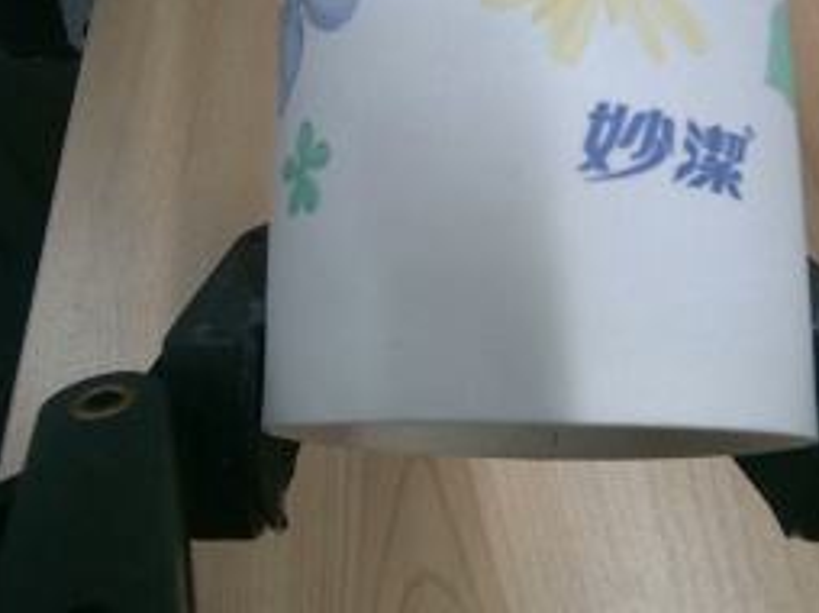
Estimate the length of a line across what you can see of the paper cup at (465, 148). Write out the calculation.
Real size ≈ 5.1 cm
Edges: (278, 148), (798, 148)
Apparent size = 798 − 278 = 520 px
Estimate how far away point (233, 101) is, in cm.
22.4
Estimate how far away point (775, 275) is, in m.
0.064
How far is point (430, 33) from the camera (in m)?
0.061
